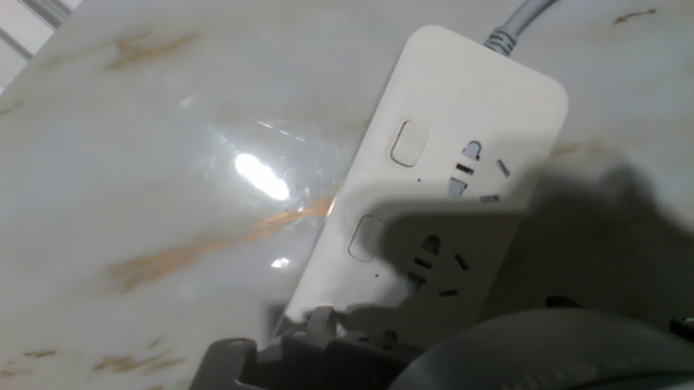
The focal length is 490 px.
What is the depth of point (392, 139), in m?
0.23
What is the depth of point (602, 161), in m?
0.26
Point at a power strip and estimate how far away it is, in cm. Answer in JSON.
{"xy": [471, 114], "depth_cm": 23.0}
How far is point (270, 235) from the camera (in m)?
0.25
